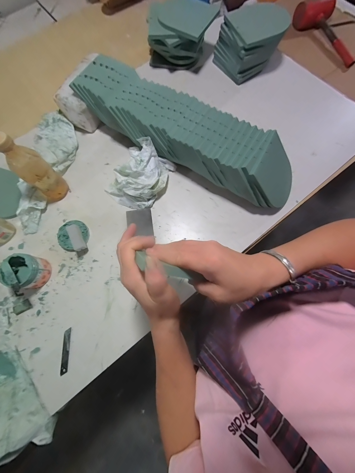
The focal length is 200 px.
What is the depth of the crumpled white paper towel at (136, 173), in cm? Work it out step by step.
Edge pixels: (150, 138), (109, 194)
Real size ≈ 19.7 cm
Apparent size = √((150 - 109)² + (194 - 138)²) = 69 px
Distance from the camera = focal length × real size / apparent size = 200 × 19.7 / 69 = 57.1 cm
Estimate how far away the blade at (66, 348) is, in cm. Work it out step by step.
Edge pixels: (68, 328), (63, 375)
Real size ≈ 11.3 cm
Apparent size = √((68 - 63)² + (375 - 328)²) = 47 px
Distance from the camera = focal length × real size / apparent size = 200 × 11.3 / 47 = 48.1 cm
